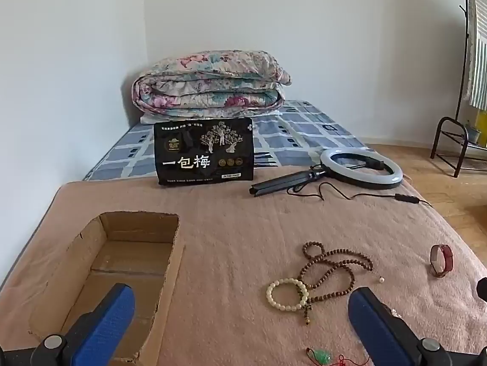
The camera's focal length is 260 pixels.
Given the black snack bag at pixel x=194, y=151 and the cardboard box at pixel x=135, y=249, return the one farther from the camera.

black snack bag

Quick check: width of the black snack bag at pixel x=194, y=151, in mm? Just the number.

149

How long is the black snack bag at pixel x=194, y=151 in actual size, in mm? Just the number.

234

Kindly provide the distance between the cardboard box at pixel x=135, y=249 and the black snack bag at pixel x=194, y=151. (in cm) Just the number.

27.5

